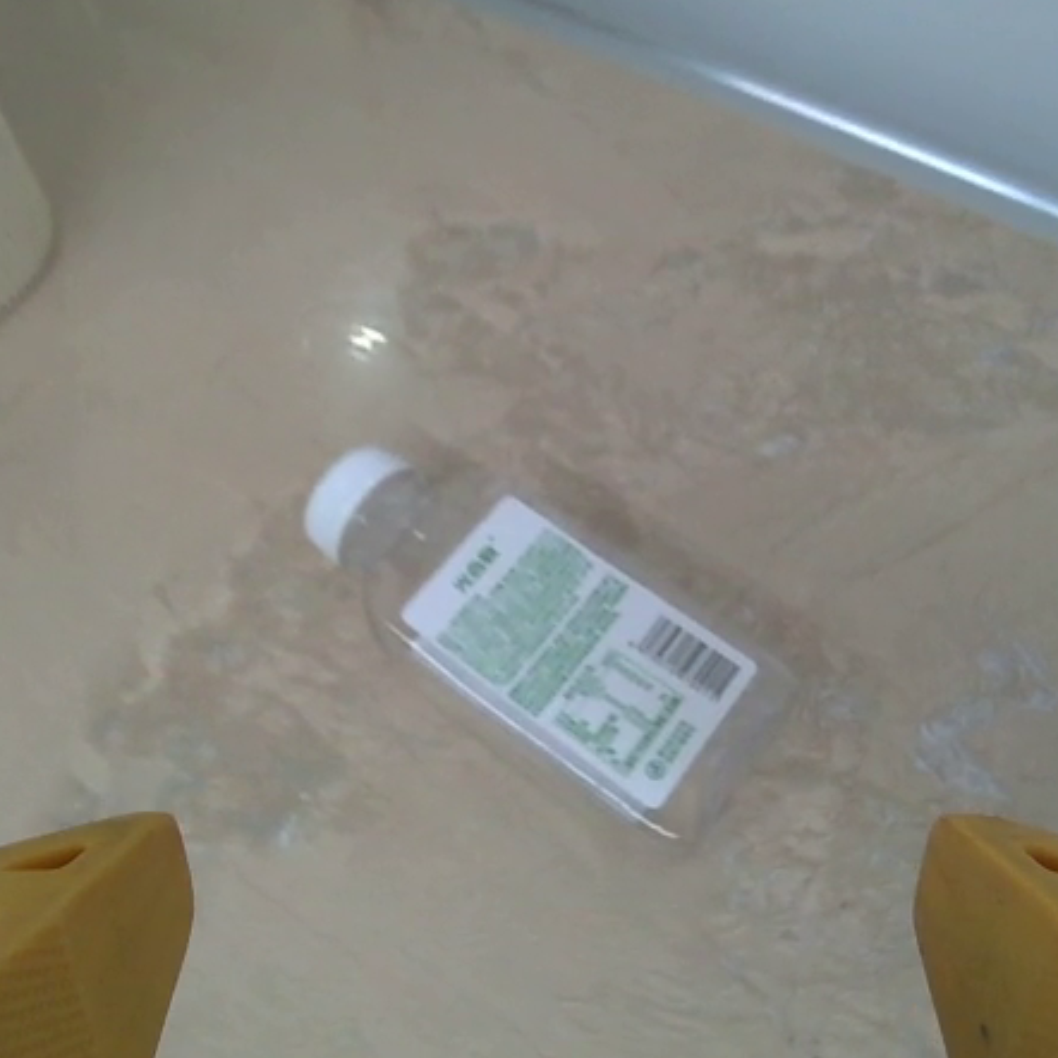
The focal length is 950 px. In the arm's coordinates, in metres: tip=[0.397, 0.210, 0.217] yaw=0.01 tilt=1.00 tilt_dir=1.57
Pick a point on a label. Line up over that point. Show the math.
Label: at (530, 621)
Going straight down, the gripper lands at: (548, 998)
Offset right in the image ≈ -0.006 m
Offset up in the image ≈ 0.097 m
Image right, in the arm's axes = (cos(yaw), sin(yaw)) = (cos(0.01), sin(0.01)) = (1.000, 0.010)
Image up, in the arm's axes = (-sin(yaw), cos(yaw)) = (-0.010, 1.000)
Move = offset right * image right + offset up * image up = -0.006 * (1.000, 0.010) + 0.097 * (-0.010, 1.000) = (-0.007, 0.097) m
New position = tip + move = (0.397, 0.210) + (-0.007, 0.097) = (0.390, 0.307) m
Distance to move = sqrt((-0.007)^2 + 0.097^2) = 0.097 m
Already lined up (within 0.02 m)? 0.097 >= 0.02, so no
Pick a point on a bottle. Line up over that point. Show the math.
Bottle: at (640, 697)
Going straight down, the gripper lands at: (548, 998)
Offset right in the image ≈ 0.025 m
Offset up in the image ≈ 0.074 m
Image right, in the arm's axes = (cos(yaw), sin(yaw)) = (cos(0.01), sin(0.01)) = (1.000, 0.010)
Image up, in the arm's axes = (-sin(yaw), cos(yaw)) = (-0.010, 1.000)
Move = offset right * image right + offset up * image up = 0.025 * (1.000, 0.010) + 0.074 * (-0.010, 1.000) = (0.024, 0.074) m
New position = tip + move = (0.397, 0.210) + (0.024, 0.074) = (0.421, 0.284) m
Distance to move = sqrt(0.024^2 + 0.074^2) = 0.078 m
Already lined up (within 0.02 m)? 0.078 >= 0.02, so no
